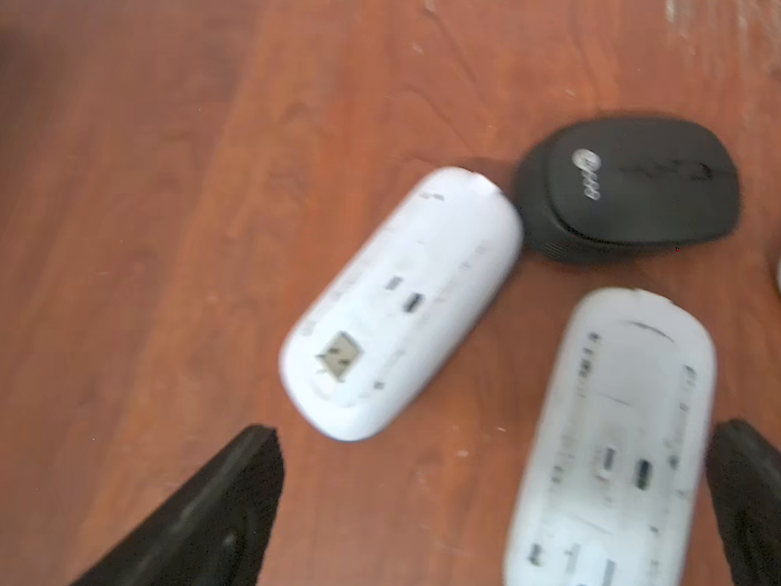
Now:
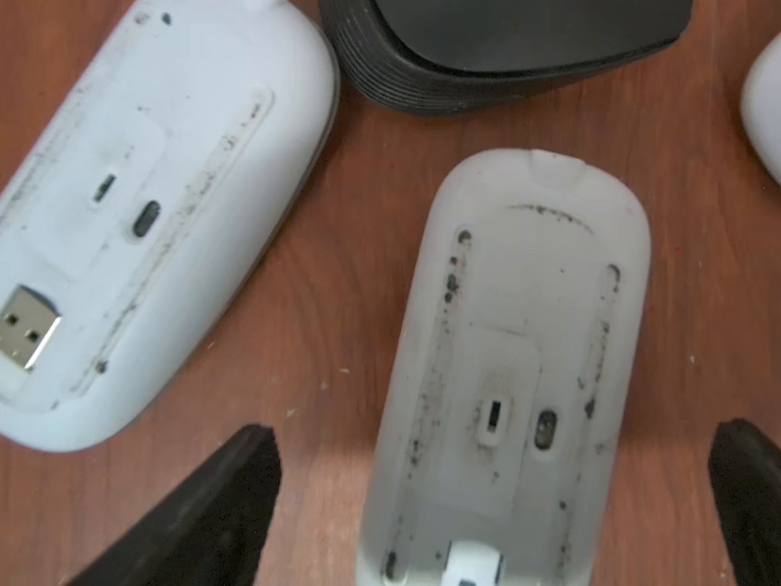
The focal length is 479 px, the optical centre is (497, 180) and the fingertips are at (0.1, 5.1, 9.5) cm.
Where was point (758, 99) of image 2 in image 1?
out of view
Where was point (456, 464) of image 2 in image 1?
[582, 488]
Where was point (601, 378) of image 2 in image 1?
[681, 443]
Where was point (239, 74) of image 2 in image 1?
[473, 229]
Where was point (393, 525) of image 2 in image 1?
[538, 524]
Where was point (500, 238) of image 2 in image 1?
[616, 340]
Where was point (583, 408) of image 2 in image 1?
[669, 461]
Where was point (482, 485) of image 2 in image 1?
[600, 506]
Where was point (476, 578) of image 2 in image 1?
[590, 583]
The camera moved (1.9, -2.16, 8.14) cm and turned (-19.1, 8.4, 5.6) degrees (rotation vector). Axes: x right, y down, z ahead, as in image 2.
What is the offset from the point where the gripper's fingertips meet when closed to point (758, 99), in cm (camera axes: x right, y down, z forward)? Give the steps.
In image 1: out of view, so can't triangulate
Depth ≈ 12.4 cm
Right of the camera = (x - centre x) × depth / focal length = (758 - 497) × 12.4 / 479 = 6.8 cm
Down from the camera = (y - centre y) × depth / focal length = (99 - 180) × 12.4 / 479 = -2.1 cm
From the fingertips = (right, down, depth) - fingertips = (6.8, -2.1, 12.4) - (0.1, 5.1, 9.5) = (6.7, -7.2, 2.9) cm
Would closing now pinch that exact spot? no
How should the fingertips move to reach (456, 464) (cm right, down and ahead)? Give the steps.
In image 1: (582, 488)
Lens distortion: small
Without the rotation = (582, 488) rotated by (19.1, -8.4, -5.6) degrees = (522, 288)
Disparity in y = 288 - 464 = -176 px
Pixels from centre = 288 - 180 = 108 px
Depth = (focal length × move down - pixels from centre × move ahead) / disparity = (479 × (-2.16) - 108 × 8.14) / (-176) = (-1034.64 - 879.12) / (-176) = -1913.76 / (-176) = 10.9 cm
Right of the camera ≈ -0.9 cm
Down from the camera ≈ 6.0 cm
From the fingertips = (right, down, depth) - fingertips = (-0.9, 6.0, 10.9) - (0.1, 5.1, 9.5) = (-1.0, 0.9, 1.4) cm
Would closing now pinch that exact spot? maybe
